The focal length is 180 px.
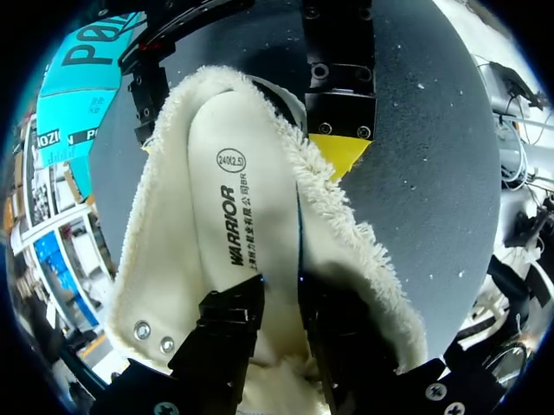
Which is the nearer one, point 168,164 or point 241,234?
point 168,164

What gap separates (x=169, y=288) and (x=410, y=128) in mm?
157

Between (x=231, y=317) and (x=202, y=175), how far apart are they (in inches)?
2.89

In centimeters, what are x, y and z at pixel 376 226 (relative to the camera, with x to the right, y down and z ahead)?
(5.2, 0.7, 9.2)

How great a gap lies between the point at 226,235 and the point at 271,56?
0.356 feet

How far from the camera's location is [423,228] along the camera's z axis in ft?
0.273

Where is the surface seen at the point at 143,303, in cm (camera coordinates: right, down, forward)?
(-6.6, 4.4, 6.1)

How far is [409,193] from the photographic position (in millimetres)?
81

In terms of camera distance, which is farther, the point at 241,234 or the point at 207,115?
the point at 241,234

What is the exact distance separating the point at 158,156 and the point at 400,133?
0.119 m

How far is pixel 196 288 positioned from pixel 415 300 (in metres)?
0.157

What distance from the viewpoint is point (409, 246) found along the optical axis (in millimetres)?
89

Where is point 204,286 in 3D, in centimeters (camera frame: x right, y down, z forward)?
(-5.4, 5.2, 11.3)

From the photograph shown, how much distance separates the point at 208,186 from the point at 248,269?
0.053m

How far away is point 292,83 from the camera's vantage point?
80 mm

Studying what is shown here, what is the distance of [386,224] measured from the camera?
0.090 metres

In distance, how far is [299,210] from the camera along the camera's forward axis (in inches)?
3.25

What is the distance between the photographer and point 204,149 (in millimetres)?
86

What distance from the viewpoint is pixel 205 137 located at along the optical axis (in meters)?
0.083

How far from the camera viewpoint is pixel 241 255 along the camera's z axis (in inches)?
4.02
